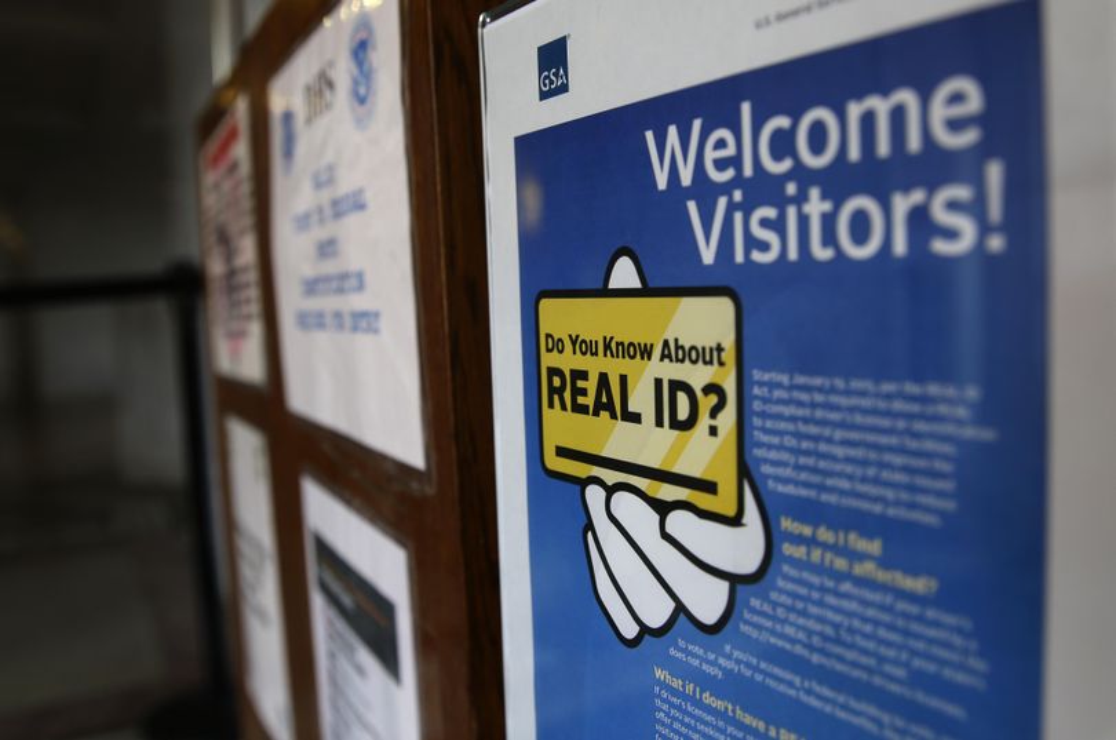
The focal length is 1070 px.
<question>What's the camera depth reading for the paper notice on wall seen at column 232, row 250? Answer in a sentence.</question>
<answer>The paper notice on wall seen at column 232, row 250 lies at roughly 1054 millimeters from the camera.</answer>
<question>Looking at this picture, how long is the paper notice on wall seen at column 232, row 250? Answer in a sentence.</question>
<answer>The overall length of the paper notice on wall seen at column 232, row 250 works out to 273 millimeters.</answer>
